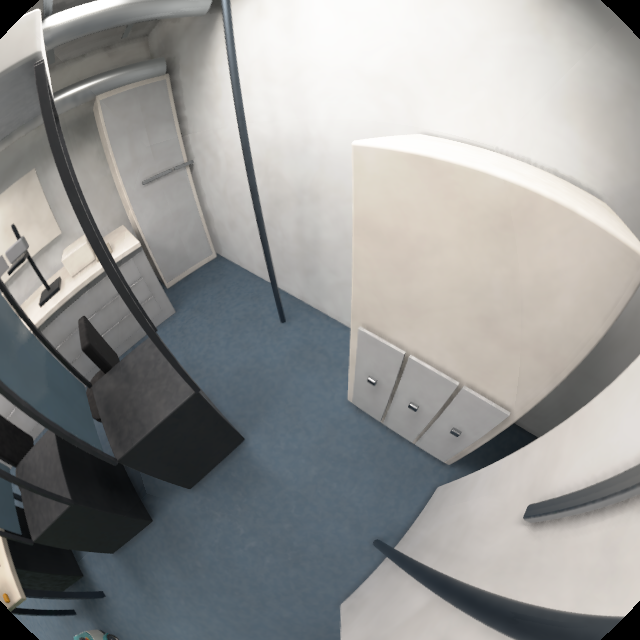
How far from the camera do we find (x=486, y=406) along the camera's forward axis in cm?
80.0

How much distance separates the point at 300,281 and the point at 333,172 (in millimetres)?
1107

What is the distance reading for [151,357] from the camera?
1164 mm

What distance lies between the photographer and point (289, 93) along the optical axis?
1.09 metres

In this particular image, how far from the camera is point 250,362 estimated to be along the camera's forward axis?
6.531 ft

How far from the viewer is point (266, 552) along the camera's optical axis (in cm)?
102.8

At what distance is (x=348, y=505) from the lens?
4.018ft

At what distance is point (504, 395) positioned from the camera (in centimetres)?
73.2

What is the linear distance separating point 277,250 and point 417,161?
5.965 feet

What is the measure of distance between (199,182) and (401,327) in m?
2.76

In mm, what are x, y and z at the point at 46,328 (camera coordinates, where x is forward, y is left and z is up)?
(1316, 2383, -74)

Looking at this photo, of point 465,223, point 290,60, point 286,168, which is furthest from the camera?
point 286,168

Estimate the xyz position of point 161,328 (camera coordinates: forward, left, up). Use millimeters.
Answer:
(2328, 1655, -89)

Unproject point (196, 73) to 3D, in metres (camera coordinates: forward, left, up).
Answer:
(1.312, 1.086, 2.168)

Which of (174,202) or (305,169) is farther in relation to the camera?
(174,202)

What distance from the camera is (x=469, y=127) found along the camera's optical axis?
0.70 meters

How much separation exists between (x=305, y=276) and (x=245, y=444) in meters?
1.41

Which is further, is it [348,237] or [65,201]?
[65,201]

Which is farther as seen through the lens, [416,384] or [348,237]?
[348,237]

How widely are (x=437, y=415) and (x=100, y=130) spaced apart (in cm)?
371.4

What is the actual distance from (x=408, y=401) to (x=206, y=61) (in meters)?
2.85

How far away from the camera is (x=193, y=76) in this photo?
4.442 ft

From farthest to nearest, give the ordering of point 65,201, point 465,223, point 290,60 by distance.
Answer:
point 65,201 → point 290,60 → point 465,223
